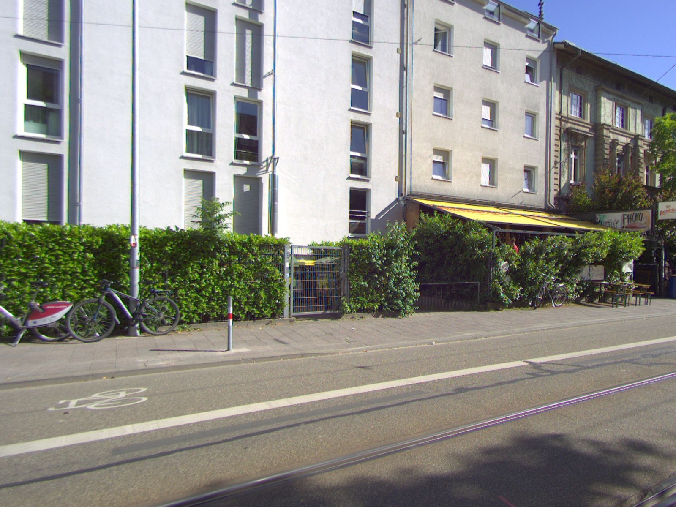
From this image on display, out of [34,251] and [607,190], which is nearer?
[34,251]

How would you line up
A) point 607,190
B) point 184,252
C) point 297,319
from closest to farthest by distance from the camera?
point 184,252
point 297,319
point 607,190

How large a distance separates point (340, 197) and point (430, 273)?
475cm

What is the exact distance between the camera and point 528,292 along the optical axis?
43.9ft

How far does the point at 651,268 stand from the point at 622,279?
14.3 ft

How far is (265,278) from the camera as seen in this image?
9655 mm

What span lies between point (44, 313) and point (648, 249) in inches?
870

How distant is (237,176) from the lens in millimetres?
15243

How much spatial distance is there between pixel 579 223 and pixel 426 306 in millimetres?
8407

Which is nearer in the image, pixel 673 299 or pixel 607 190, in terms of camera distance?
pixel 673 299

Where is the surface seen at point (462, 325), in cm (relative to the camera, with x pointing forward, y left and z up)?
(969, -295, -166)

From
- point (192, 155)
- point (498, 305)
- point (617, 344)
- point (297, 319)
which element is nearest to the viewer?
point (617, 344)

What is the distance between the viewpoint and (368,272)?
1079 cm

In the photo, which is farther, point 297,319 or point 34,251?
point 297,319

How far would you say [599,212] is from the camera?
2023 cm

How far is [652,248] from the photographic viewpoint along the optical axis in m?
18.3

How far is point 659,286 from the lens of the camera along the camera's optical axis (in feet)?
58.2

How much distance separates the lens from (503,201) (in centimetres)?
2043

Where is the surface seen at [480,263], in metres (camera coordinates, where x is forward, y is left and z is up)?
(13.01, -4.56, -0.29)

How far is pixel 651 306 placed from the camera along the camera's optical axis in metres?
13.6

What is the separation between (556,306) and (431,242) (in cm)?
456

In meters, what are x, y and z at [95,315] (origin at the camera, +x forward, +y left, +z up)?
(7.49, 4.15, -1.04)

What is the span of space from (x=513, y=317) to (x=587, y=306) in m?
3.87
